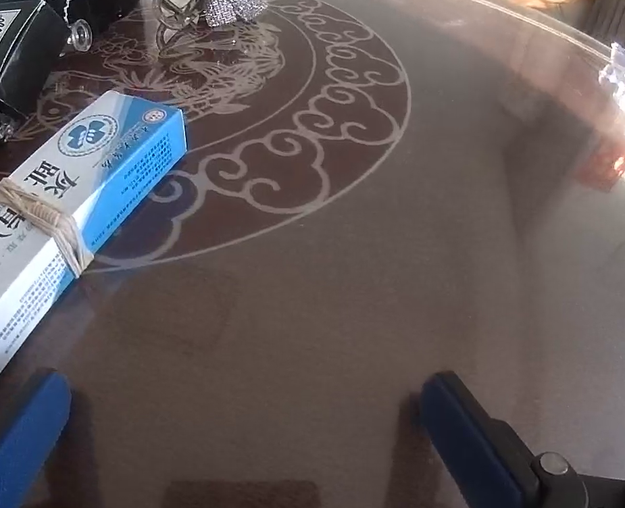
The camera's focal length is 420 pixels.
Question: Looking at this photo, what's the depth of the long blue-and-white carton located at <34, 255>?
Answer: In this image, the depth of the long blue-and-white carton located at <34, 255> is roughly 10.1 cm.

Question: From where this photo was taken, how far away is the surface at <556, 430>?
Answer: The distance between the lens and the surface at <556, 430> is 11.8 cm.

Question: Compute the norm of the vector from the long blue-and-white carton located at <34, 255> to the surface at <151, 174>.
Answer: The direct distance between the long blue-and-white carton located at <34, 255> and the surface at <151, 174> works out to 5.6 cm.

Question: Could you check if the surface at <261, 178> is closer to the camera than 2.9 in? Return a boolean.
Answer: False

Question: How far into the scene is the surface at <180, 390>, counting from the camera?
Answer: The distance from the camera to the surface at <180, 390> is 11.0 cm.

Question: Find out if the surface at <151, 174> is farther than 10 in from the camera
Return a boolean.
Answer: False

